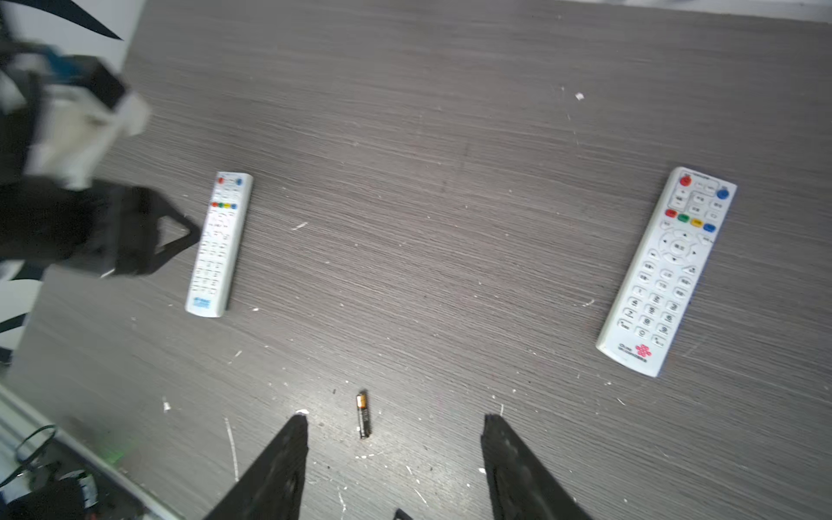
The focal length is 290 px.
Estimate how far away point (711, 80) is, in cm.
29.5
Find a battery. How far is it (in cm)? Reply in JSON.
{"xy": [362, 396], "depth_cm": 33.0}
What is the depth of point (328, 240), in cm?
37.2
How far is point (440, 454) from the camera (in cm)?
30.9
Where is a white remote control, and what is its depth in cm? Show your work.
Pixel: (639, 329)
Opposite edges: (624, 365), (707, 175)
Size in the image = √((707 − 624)² + (365 − 175)²) = 207 px
True size ≈ 18.3 cm
Distance from the camera = focal length × true size ÷ size in the image = 290 × 18.3 ÷ 207 = 25.6 cm
